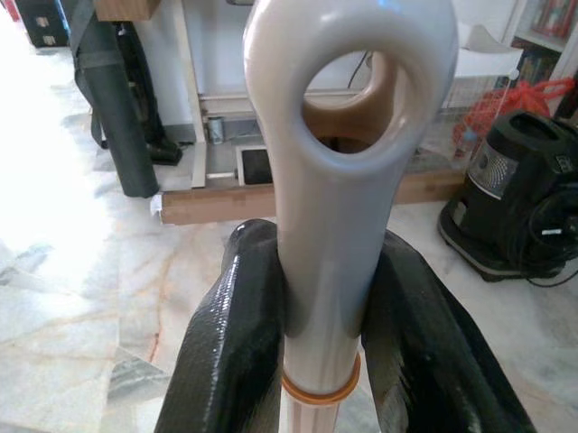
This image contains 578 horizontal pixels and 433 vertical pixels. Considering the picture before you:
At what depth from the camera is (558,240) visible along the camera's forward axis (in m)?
0.92

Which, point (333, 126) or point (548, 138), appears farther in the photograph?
point (548, 138)

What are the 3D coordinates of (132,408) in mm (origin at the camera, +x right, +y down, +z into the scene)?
(-329, 396, 749)

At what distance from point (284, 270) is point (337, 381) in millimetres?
43

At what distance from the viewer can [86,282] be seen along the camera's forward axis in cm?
98.2

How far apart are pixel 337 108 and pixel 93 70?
45.51 inches

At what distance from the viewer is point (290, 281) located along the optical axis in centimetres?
7.5

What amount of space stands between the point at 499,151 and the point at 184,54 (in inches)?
37.94

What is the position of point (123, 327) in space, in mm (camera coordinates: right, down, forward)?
(-411, 272, 886)

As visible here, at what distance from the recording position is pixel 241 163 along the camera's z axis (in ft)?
4.28

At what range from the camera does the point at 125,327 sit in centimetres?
88.4

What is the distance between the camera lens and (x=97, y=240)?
1110 mm

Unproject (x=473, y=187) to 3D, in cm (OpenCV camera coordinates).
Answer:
(49.7, -7.6, 101.3)

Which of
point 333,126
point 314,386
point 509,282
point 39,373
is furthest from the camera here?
point 509,282

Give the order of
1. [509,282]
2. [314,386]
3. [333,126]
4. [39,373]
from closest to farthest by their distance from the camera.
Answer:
[333,126], [314,386], [39,373], [509,282]

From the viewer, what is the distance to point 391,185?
6.1 centimetres

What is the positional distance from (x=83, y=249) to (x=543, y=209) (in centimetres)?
123.6

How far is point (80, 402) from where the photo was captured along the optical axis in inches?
29.74

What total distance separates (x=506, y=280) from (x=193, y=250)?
89.3cm

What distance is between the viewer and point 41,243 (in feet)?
3.59

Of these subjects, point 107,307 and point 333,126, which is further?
point 107,307

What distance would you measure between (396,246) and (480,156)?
1.06 meters

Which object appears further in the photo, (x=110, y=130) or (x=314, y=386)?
(x=110, y=130)
